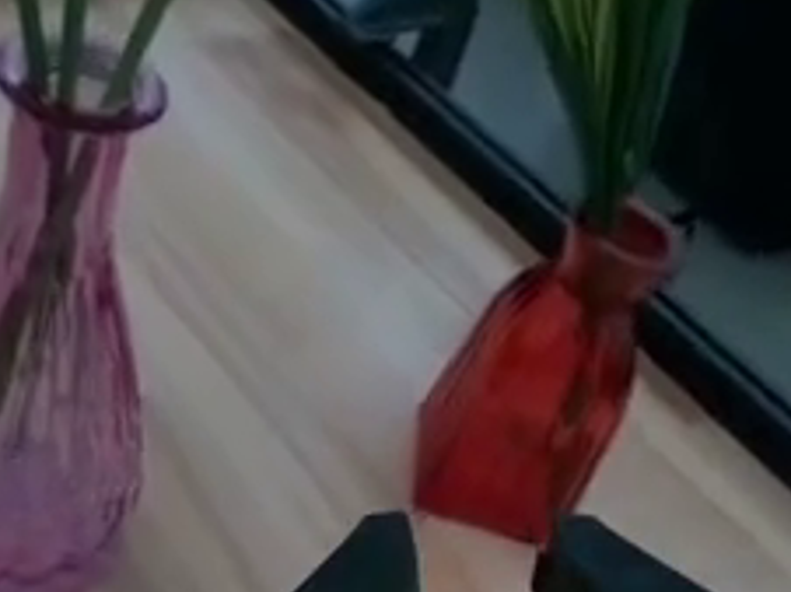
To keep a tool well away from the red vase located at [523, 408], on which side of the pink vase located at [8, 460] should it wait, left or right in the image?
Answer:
left
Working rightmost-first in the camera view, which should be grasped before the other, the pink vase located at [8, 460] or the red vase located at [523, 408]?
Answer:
the red vase
